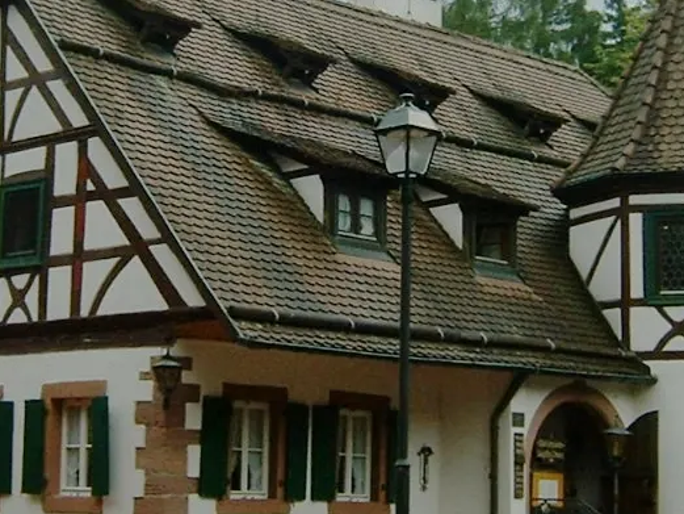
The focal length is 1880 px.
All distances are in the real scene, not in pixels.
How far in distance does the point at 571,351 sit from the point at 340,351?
4.98 metres

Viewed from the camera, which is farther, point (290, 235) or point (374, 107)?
point (374, 107)

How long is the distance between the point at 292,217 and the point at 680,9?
29.4 feet

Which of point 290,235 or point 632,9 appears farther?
point 632,9

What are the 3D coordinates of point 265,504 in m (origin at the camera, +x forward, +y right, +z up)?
(21.99, -0.88, -2.85)

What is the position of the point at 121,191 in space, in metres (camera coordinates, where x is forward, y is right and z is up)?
(21.64, -2.54, 0.76)

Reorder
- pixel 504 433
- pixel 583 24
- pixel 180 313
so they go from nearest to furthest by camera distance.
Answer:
pixel 180 313
pixel 504 433
pixel 583 24

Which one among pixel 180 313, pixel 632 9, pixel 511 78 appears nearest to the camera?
pixel 180 313

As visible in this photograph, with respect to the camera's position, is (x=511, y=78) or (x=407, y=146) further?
(x=511, y=78)

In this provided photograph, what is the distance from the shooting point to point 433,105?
93.6 ft

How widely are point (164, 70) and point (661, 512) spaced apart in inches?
361

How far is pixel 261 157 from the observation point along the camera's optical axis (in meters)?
23.8

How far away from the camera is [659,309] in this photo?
26.5m

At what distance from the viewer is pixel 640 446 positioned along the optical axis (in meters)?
26.2

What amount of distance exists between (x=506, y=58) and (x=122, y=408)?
14968 millimetres

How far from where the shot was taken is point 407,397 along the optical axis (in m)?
15.2

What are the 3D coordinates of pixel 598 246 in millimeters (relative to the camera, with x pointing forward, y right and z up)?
(27362, 3710, 156)

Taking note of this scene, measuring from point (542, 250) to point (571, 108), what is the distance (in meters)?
6.86

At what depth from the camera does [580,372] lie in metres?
25.1

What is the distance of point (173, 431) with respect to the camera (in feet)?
68.5

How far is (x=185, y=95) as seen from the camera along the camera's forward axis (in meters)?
24.0

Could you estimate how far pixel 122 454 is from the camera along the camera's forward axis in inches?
836

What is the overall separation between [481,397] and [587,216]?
4242mm
